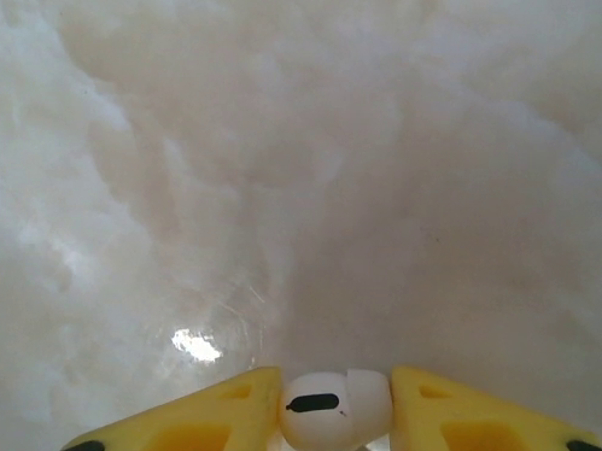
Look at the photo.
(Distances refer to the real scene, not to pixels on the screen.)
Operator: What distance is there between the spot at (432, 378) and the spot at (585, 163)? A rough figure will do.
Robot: 2 in
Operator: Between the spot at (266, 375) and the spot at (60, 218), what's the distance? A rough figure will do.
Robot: 2 in
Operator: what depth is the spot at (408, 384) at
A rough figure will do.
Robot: 3 in
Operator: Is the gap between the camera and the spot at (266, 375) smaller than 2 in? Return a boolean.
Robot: False
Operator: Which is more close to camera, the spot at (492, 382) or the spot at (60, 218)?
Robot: The spot at (492, 382)
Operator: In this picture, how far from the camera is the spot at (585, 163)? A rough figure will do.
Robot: 3 in
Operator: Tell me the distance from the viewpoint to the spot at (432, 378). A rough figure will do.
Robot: 3 in
